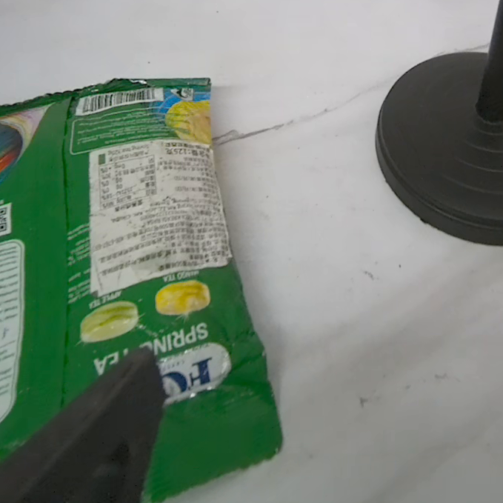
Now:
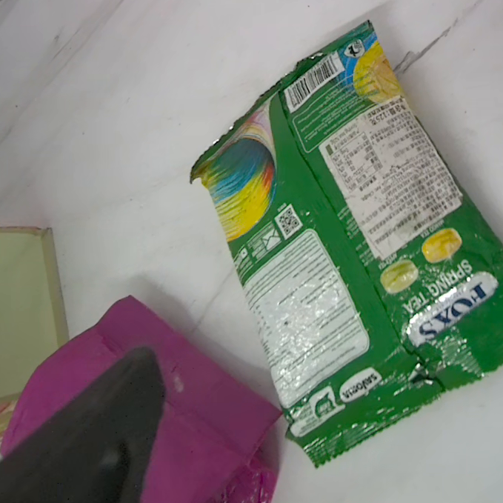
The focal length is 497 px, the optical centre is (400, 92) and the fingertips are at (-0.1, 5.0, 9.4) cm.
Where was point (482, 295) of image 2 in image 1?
[204, 379]
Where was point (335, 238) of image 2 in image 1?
[47, 260]
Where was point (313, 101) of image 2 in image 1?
[110, 113]
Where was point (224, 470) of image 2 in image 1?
out of view
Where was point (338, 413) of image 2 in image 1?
out of view
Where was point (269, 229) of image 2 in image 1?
out of view
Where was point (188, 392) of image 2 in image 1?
out of view
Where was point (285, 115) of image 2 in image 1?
[67, 115]
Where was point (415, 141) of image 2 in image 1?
[205, 187]
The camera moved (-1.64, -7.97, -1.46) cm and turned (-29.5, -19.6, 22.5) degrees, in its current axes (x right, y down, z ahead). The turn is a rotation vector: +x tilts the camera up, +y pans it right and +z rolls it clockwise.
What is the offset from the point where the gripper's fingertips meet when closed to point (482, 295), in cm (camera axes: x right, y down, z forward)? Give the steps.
In image 1: (204, 379)
Lens distortion: small
With the camera's turn undone = (204, 379) rotated by (29.5, 19.6, -22.5) degrees = (452, 107)
Disparity in y = 107 - 295 = -188 px
Pixels from centre = 107 - 92 = 15 px
Depth = (focal length * move down - pixels from centre * move ahead) / disparity = (497 * (-7.97) - 15 * (-1.46)) / (-188) = (-3961.09 - (-21.9)) / (-188) = -3939.19 / (-188) = 21.0 cm
Right of the camera: about 3.5 cm
Down from the camera: about 8.1 cm
Offset = (right, down, depth) - fingertips = (3.5, 8.1, 21.0) - (-0.1, 5.0, 9.4) = (3.6, 3.1, 11.6) cm
If I closed now, would that point be between the fingertips? no
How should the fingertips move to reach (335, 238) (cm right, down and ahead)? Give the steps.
In image 1: (47, 260)
Lens distortion: small
With the camera's turn undone = (47, 260) rotated by (29.5, 19.6, -22.5) degrees = (299, 64)
Disparity in y = 64 - 238 = -174 px
Pixels from centre = 64 - 92 = -28 px
Depth = (focal length * move down - pixels from centre * move ahead) / disparity = (497 * (-7.97) - (-28) * (-1.46)) / (-174) = (-3961.09 - 40.88) / (-174) = -4001.97 / (-174) = 23.0 cm
Right of the camera: about -3.0 cm
Down from the camera: about 6.3 cm
Offset = (right, down, depth) - fingertips = (-3.0, 6.3, 23.0) - (-0.1, 5.0, 9.4) = (-2.9, 1.3, 13.6) cm
If I closed now, would that point be between the fingertips? no
